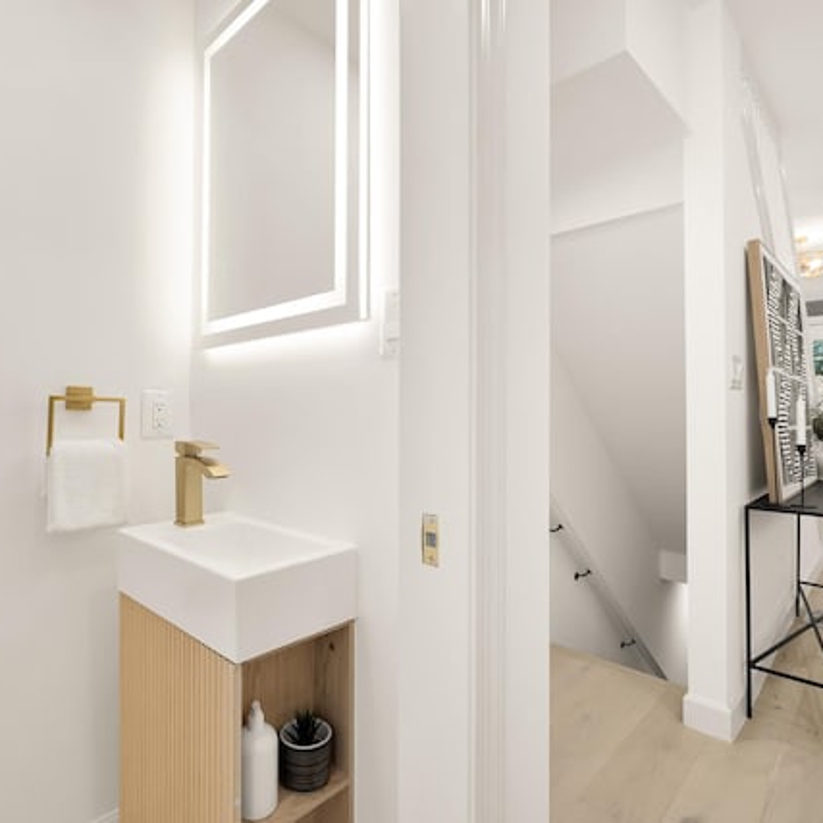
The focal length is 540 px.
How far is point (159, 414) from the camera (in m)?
1.586
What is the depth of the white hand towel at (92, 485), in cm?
135.4
